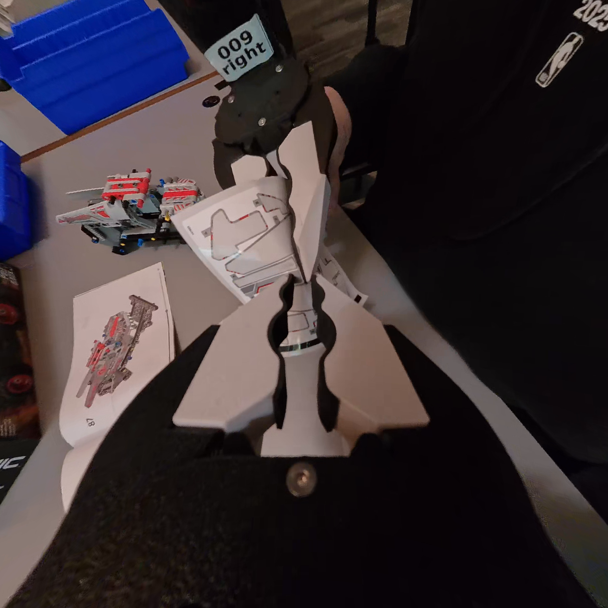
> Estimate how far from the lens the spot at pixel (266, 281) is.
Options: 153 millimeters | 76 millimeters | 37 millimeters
153 millimeters
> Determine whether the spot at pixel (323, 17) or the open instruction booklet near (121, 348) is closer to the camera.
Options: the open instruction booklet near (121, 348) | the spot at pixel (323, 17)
the open instruction booklet near (121, 348)
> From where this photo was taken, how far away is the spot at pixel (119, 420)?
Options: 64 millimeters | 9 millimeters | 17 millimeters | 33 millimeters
64 millimeters
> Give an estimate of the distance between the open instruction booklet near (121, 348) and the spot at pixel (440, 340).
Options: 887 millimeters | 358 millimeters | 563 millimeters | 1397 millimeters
358 millimeters
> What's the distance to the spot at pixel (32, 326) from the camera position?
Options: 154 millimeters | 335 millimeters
335 millimeters
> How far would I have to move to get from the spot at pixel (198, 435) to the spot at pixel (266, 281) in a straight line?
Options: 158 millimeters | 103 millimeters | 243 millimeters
103 millimeters
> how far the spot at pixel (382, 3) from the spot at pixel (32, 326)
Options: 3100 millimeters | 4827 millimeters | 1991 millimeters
3100 millimeters
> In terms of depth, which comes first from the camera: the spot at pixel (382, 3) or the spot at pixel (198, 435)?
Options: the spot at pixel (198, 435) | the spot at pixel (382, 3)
the spot at pixel (198, 435)
